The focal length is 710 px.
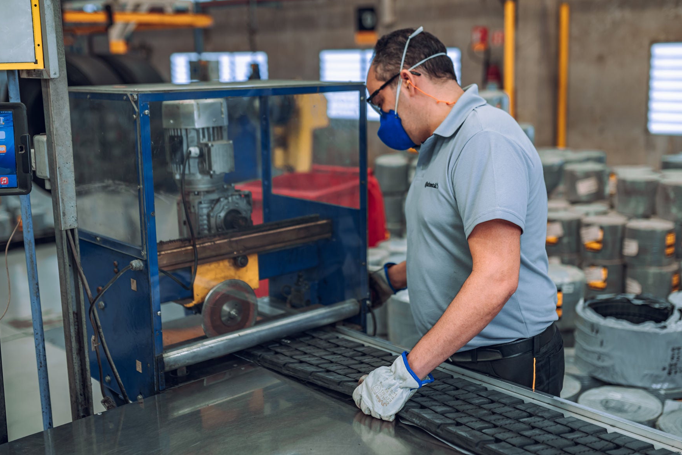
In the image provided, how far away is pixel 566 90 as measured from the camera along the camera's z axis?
8236 mm

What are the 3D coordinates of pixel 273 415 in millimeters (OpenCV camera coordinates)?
(-183, 506, 1912)

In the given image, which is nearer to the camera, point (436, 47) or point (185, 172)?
point (436, 47)

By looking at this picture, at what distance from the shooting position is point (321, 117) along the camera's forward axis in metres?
2.78

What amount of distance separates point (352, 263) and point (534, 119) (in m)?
6.27

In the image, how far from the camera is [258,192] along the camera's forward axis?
3.04 meters

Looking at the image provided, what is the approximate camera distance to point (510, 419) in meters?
1.77

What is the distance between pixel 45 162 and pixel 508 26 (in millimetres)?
7272

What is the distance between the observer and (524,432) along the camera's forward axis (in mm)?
1692

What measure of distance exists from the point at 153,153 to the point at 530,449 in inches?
57.2

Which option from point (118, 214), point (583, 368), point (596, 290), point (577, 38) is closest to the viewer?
point (118, 214)

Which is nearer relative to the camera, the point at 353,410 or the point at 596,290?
the point at 353,410

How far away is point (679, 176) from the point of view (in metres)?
5.07

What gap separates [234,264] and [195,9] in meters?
6.87

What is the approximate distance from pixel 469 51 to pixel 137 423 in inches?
319

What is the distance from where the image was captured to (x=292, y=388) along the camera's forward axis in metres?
2.09

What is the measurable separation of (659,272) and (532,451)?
11.3ft

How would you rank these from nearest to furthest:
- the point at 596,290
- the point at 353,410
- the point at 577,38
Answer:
the point at 353,410
the point at 596,290
the point at 577,38

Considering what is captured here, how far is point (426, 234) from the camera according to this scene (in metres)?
2.04

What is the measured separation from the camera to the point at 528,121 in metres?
8.50

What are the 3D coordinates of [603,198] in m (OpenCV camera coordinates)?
(2.07, -0.23, 5.54)

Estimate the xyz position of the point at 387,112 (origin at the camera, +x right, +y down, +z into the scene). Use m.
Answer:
(0.14, -0.35, 2.13)
